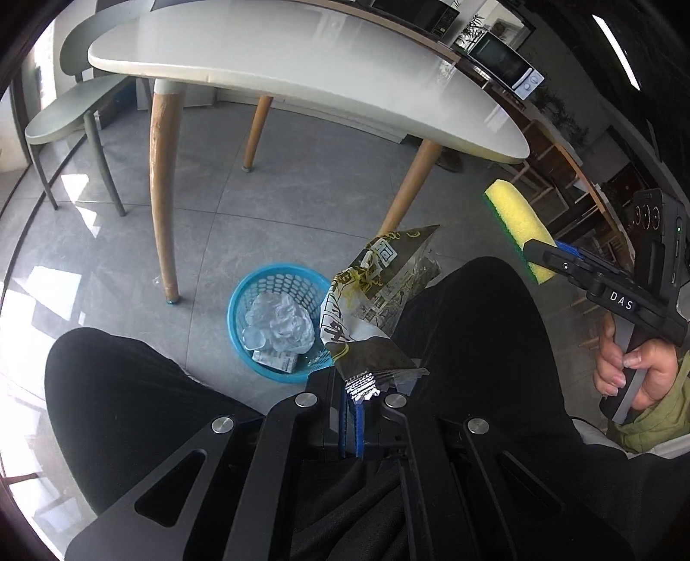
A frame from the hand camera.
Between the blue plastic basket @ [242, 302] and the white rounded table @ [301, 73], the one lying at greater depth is the blue plastic basket.
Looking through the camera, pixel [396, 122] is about 0.140 meters away.
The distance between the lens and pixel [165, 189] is 0.343 meters.
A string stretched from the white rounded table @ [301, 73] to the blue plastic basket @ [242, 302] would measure 0.515 meters.
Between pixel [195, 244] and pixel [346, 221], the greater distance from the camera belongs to pixel [346, 221].
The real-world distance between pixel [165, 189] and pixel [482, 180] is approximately 2.195 meters.
